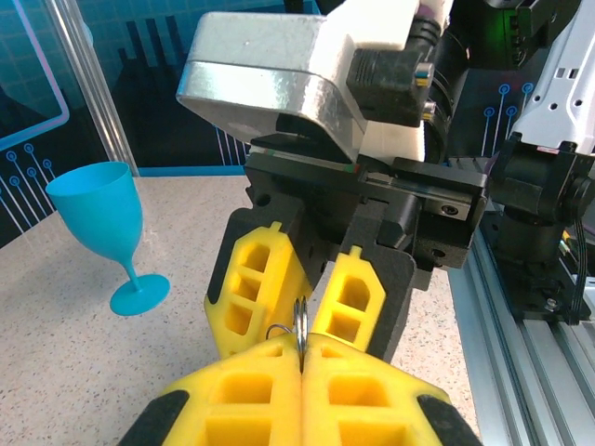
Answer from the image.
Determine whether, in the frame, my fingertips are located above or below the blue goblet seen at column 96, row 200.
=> below
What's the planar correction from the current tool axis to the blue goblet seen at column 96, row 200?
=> left by 20.1 cm, then down by 6.6 cm
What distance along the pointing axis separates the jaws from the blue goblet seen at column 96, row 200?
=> 24.9 cm
